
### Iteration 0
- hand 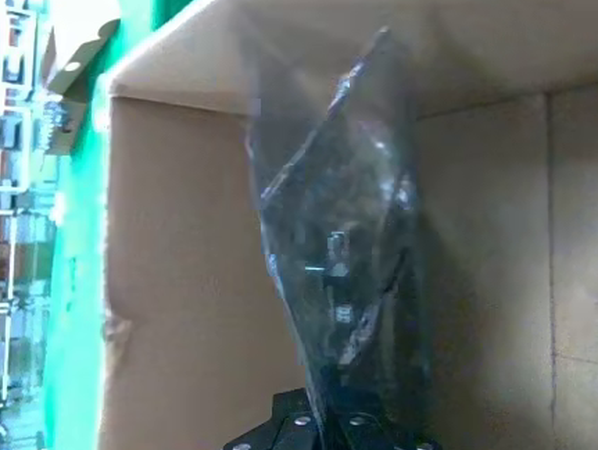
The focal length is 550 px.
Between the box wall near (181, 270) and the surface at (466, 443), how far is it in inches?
Approximately 6.6 in

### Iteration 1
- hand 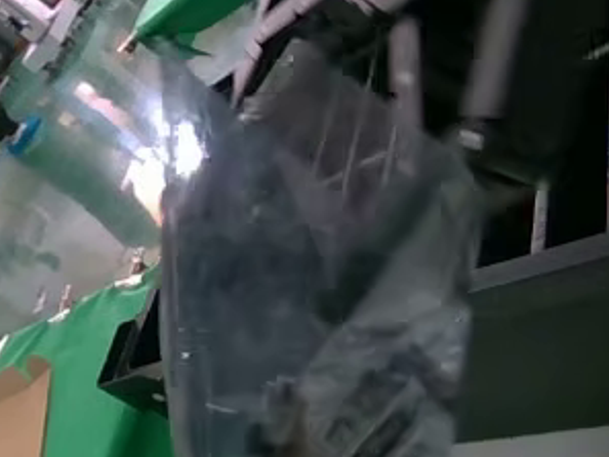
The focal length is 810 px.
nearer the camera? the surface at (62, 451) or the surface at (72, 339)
The surface at (62, 451)

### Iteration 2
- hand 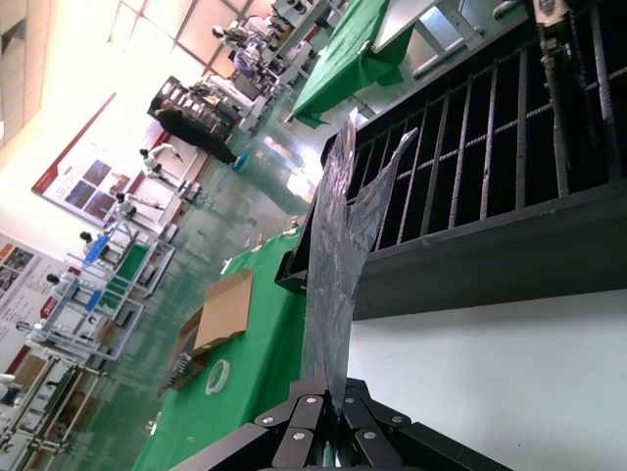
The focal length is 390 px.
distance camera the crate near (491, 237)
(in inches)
Approximately 13.8 in
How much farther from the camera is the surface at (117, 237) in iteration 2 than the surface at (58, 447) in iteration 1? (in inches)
220.8 in
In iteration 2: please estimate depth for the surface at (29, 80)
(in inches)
Approximately 247.9 in

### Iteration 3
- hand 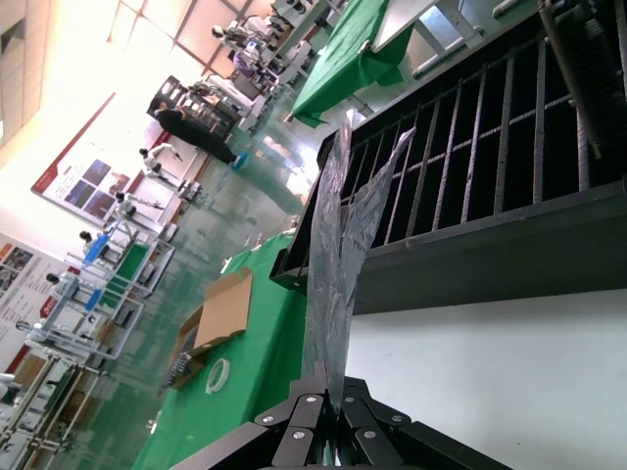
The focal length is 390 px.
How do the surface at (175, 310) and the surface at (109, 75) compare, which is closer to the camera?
The surface at (175, 310)
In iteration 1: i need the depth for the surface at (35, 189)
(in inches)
Approximately 194.4 in

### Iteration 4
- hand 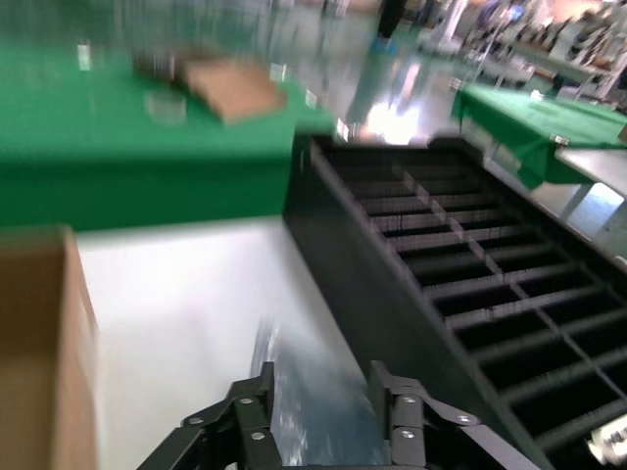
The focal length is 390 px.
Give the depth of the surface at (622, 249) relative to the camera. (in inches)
Approximately 84.6 in
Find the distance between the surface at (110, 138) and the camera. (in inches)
Approximately 30.1 in
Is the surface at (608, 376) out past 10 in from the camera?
Yes
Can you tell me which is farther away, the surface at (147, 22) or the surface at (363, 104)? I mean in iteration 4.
The surface at (147, 22)
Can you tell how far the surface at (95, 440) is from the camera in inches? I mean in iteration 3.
Approximately 181.5 in
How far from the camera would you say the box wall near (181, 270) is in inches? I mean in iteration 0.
Approximately 10.3 in
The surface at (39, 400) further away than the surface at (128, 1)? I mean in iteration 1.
No
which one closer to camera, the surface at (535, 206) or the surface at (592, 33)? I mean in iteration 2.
The surface at (535, 206)
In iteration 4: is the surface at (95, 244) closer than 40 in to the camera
Yes
